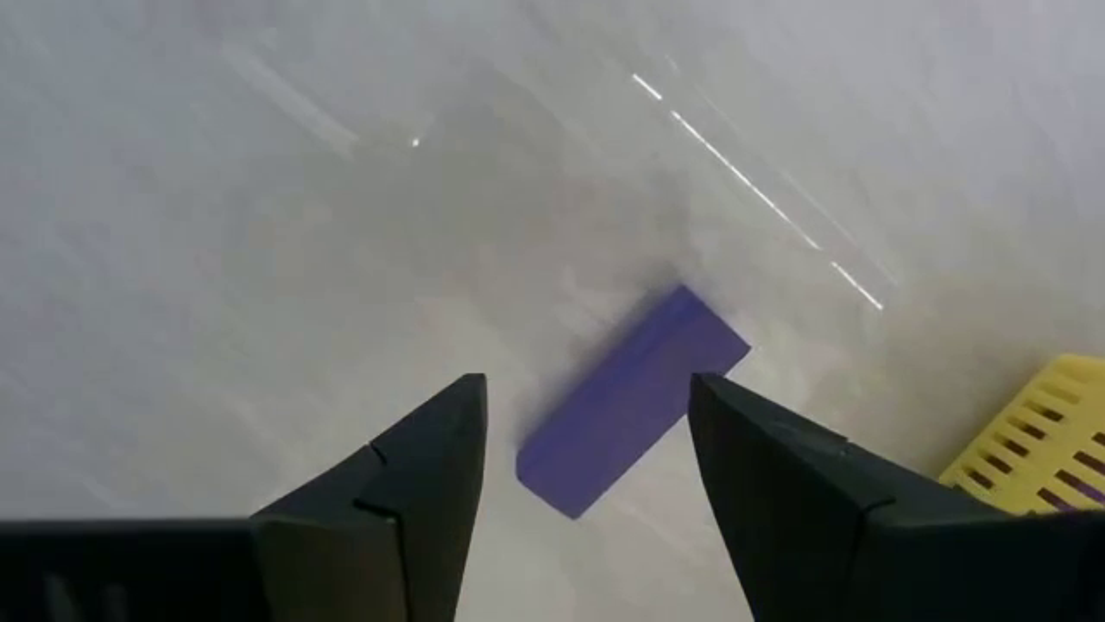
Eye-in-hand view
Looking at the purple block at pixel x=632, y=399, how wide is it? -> 1.2 in
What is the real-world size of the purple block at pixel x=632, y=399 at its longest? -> 2.9 in
